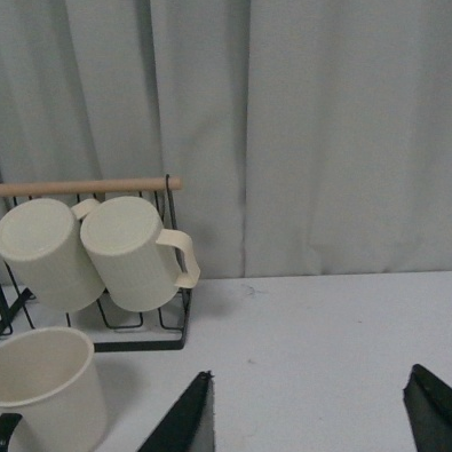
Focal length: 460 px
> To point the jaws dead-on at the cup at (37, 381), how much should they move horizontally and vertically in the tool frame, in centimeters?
left 20.6 cm, down 22.3 cm
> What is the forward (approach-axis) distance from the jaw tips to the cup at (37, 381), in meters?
0.235 m
